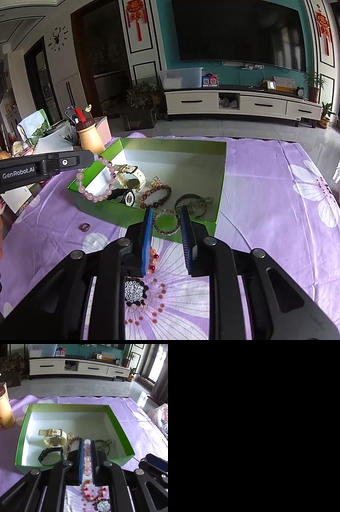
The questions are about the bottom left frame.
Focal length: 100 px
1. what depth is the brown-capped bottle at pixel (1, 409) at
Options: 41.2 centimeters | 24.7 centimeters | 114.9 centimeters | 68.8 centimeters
24.7 centimeters
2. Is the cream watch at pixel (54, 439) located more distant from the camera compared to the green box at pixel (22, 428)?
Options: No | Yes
Yes
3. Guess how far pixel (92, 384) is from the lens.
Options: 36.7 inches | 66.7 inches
66.7 inches
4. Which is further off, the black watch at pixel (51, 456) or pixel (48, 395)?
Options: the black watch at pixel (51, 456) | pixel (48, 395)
pixel (48, 395)
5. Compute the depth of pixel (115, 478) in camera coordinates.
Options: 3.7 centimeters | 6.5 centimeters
6.5 centimeters
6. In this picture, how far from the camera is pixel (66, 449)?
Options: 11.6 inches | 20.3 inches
11.6 inches
